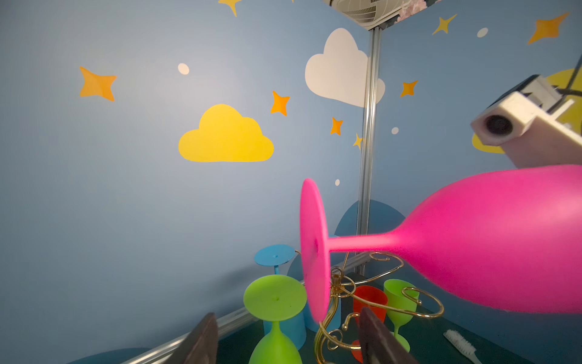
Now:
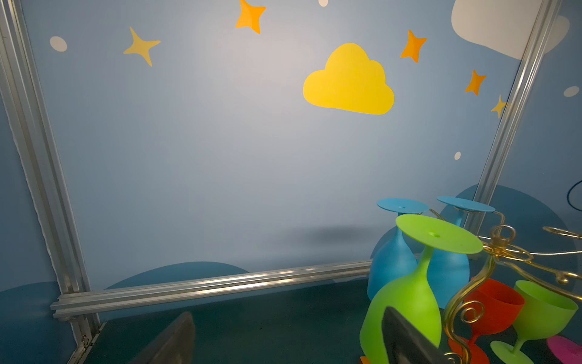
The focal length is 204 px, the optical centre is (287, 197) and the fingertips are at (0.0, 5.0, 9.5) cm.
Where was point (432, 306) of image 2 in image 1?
[290, 354]
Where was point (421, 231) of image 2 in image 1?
[265, 296]
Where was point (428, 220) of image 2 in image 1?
[273, 281]
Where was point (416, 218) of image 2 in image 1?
[264, 282]
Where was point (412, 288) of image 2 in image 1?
[269, 349]
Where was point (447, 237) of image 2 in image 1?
[283, 298]
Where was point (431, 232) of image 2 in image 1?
[274, 294]
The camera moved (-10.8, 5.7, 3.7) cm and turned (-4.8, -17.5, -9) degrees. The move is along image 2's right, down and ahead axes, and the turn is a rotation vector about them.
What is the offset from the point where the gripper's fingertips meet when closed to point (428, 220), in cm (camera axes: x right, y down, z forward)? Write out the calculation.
Match in image 1: (273, 281)
Lens distortion: small
With the camera's turn undone = (273, 281) rotated by (4.8, 17.5, 9) degrees = (324, 265)
Parallax in x = 324 - 428 = -104 px
Pixels from centre = 324 - 287 = 37 px
Depth = (focal length * move right - pixels from centre * move ahead) / parallax = (204 * (-10.8) - 37 * 3.7) / (-104) = (-2203.2 - 136.9) / (-104) = -2340.1 / (-104) = 22.5 cm
Right of the camera ≈ 15.5 cm
Down from the camera ≈ 2.3 cm
From the fingertips = (right, down, depth) - fingertips = (15.5, 2.3, 22.5) - (0.0, 5.0, 9.5) = (15.5, -2.7, 13.0) cm
Is that point where the fingertips would close? no
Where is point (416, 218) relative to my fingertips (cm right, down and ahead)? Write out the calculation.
Match in image 1: (264, 282)
Lens distortion: small
With the camera's turn undone = (264, 282) rotated by (4.8, 17.5, 9) degrees = (315, 263)
Parallax in x = 315 - 416 = -101 px
Pixels from centre = 315 - 287 = 28 px
Depth = (focal length * move right - pixels from centre * move ahead) / parallax = (204 * (-10.8) - 28 * 3.7) / (-101) = (-2203.2 - 103.6) / (-101) = -2306.8 / (-101) = 22.8 cm
Right of the camera ≈ 14.5 cm
Down from the camera ≈ 2.1 cm
From the fingertips = (right, down, depth) - fingertips = (14.5, 2.1, 22.8) - (0.0, 5.0, 9.5) = (14.5, -2.9, 13.3) cm
Is that point where the fingertips would close? no
